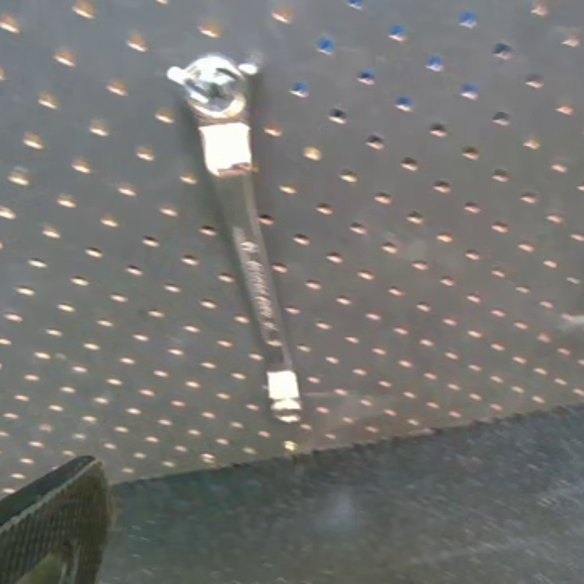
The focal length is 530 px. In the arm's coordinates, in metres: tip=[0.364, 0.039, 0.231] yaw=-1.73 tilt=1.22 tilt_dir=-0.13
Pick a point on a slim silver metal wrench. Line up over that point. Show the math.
Slim silver metal wrench: at (252, 244)
Going straight down, the gripper lands: below the picture
Offset right in the picture ≈ -0.059 m
Offset up in the picture ≈ 0.135 m
Picture right, in the arm's axes = (cos(yaw), sin(yaw)) = (cos(-1.73), sin(-1.73)) = (-0.159, -0.987)
Picture up, in the arm's axes = (-sin(yaw), cos(yaw)) = (0.987, -0.159)
Move = offset right × picture right + offset up × picture up = -0.059 × (-0.159, -0.987) + 0.135 × (0.987, -0.159) = (0.143, 0.037) m
New position = tip + move = (0.364, 0.039) + (0.143, 0.037) = (0.507, 0.076) m
Length of the move = √(0.143² + 0.037²) = 0.148 m
Already lined up (within 0.02 m)? 0.148 ≥ 0.02, so no
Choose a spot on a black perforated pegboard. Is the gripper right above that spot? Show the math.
Black perforated pegboard: at (492, 179)
Going straight down, the gripper lands: below the picture
Offset right in the picture ≈ 0.048 m
Offset up in the picture ≈ 0.155 m
Picture right, in the arm's axes = (cos(yaw), sin(yaw)) = (cos(-1.73), sin(-1.73)) = (-0.159, -0.987)
Picture up, in the arm's axes = (-sin(yaw), cos(yaw)) = (0.987, -0.159)
Move = offset right × picture right + offset up × picture up = 0.048 × (-0.159, -0.987) + 0.155 × (0.987, -0.159) = (0.145, -0.072) m
New position = tip + move = (0.364, 0.039) + (0.145, -0.072) = (0.509, -0.033) m
Length of the move = √(0.145² + (-0.072)²) = 0.162 m
Lined up (within 0.02 m)? 0.162 ≥ 0.02, so no
